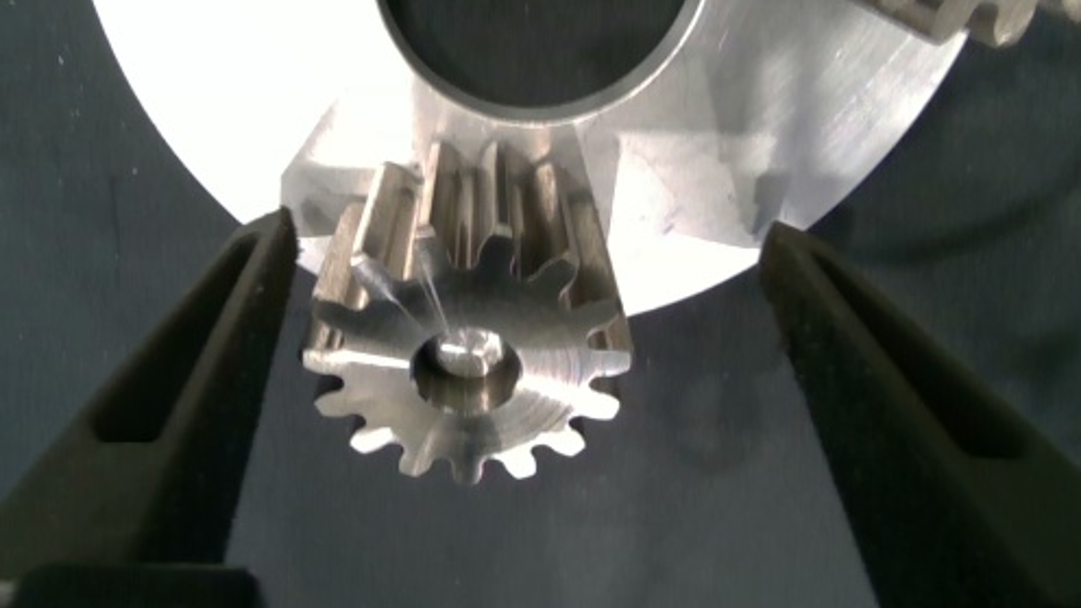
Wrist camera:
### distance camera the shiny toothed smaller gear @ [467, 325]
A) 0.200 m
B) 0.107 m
B

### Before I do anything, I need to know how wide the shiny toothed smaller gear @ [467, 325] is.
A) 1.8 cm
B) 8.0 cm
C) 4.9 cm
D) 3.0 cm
C

